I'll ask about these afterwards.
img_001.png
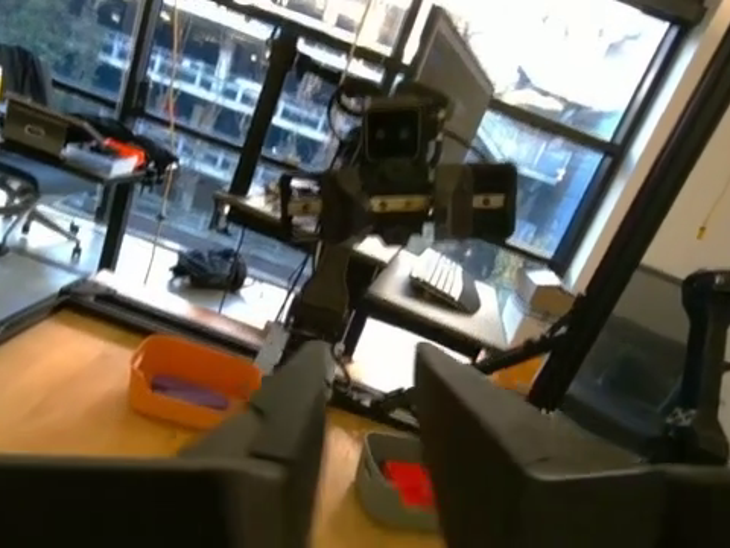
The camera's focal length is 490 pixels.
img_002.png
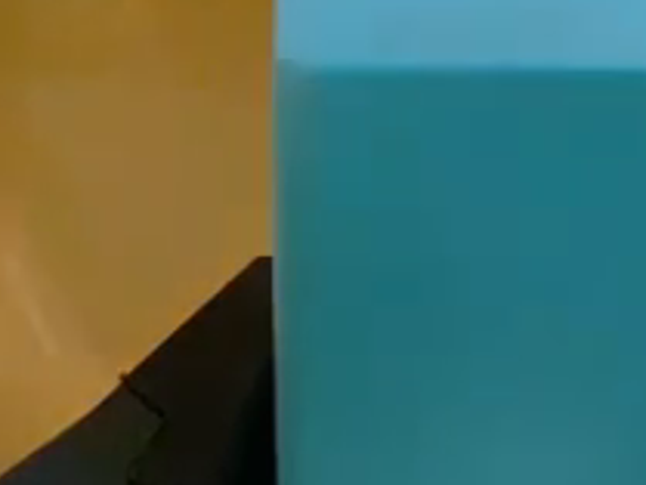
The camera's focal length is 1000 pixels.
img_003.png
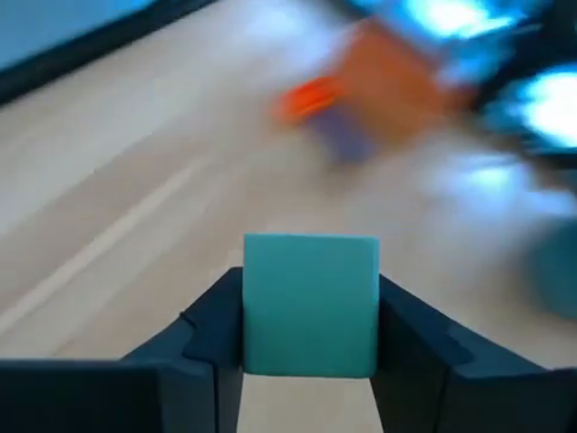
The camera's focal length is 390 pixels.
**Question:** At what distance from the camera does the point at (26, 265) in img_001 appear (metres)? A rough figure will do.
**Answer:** Depth: 2.6 m.

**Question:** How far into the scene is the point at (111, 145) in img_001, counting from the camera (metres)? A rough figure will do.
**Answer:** About 2.0 m from the camera.

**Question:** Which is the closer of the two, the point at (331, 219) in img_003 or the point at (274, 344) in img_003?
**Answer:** Looks like the point at (274, 344) in img_003.

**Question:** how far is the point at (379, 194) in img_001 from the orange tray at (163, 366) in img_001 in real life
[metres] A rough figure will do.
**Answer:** I'd say 0.4 m.

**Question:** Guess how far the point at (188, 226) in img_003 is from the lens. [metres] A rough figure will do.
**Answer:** It's 0.3 m away.

